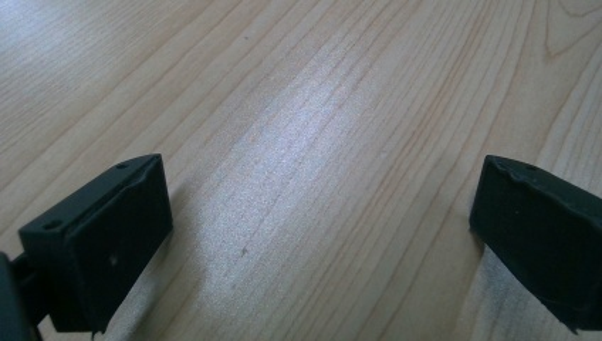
Question: I'd like the distance from the camera to the spot at (129, 283). Report lengths in mm.
Answer: ~70 millimetres

Question: How far does the camera sit from the spot at (351, 105), in mm?
Answer: ~114 millimetres

Question: In three-dimensional space, how far apart are the spot at (151, 110) and the spot at (297, 182), in mm?
Answer: ~60 millimetres

Question: Give me the depth of the spot at (415, 293). Report lengths in mm.
Answer: ~89 millimetres

Question: What distance separates the spot at (351, 105) from the spot at (129, 283), in mm?
Answer: ~88 millimetres

Question: From where the camera sits, does the spot at (571, 215) lie nearer than the spot at (297, 182)?
Answer: yes

Question: I'm wondering how far the spot at (571, 215) is from the spot at (271, 97). Report lengths in mm.
Answer: ~92 millimetres

Question: How far back from the lens is the spot at (271, 97), in mm?
Answer: ~115 millimetres

